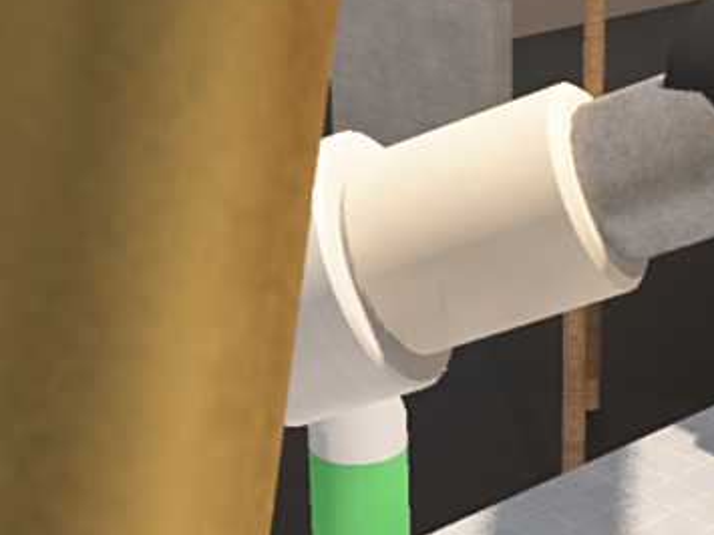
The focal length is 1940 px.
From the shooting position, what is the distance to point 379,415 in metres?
0.870

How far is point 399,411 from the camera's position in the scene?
0.879 metres

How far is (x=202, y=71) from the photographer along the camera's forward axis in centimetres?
28.9

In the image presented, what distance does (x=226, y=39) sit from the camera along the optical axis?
0.288 meters

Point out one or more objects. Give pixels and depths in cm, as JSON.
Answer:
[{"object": "bottle", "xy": [361, 515], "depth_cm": 88.2}]

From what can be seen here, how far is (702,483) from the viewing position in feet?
3.357

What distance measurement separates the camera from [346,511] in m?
0.882

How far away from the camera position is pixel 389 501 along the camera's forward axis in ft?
2.902

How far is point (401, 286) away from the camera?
57.9cm

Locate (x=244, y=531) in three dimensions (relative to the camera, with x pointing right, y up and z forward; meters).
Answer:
(-0.020, -0.046, 0.339)
